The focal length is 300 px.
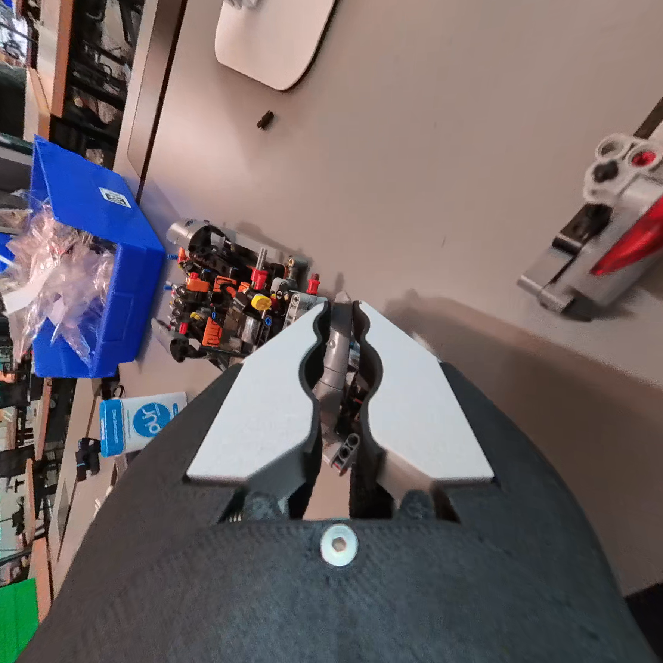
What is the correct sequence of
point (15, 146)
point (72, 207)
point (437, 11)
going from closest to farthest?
point (437, 11) < point (72, 207) < point (15, 146)

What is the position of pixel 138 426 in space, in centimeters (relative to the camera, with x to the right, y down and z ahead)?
(-18.6, 9.2, 29.7)

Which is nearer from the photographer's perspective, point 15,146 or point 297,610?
point 297,610

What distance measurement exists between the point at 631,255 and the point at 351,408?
12.8cm

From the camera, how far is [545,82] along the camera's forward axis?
0.390 feet

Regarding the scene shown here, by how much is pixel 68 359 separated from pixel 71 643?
492 mm

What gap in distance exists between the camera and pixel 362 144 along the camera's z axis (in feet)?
0.592

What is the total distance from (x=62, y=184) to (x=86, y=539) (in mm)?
465

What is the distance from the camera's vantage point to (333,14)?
0.651 feet

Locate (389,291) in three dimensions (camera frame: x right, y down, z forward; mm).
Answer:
(32, -22, 166)

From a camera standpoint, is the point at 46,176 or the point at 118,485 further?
the point at 46,176

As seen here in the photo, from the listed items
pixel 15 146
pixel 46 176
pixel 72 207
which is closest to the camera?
pixel 72 207

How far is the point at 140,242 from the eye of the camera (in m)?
0.355

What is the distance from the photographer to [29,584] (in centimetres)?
110.3

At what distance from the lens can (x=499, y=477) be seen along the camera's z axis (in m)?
0.061

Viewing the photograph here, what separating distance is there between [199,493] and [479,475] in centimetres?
5.8

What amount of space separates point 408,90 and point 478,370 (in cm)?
15.0

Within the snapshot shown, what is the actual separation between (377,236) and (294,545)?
156mm

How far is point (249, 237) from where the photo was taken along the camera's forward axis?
259 mm

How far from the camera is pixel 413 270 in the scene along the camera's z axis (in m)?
0.157

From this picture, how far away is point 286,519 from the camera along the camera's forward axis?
0.052 metres

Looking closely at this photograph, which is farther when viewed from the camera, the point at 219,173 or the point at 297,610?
the point at 219,173

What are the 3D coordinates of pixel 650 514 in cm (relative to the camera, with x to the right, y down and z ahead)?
(10.6, 6.1, 9.5)
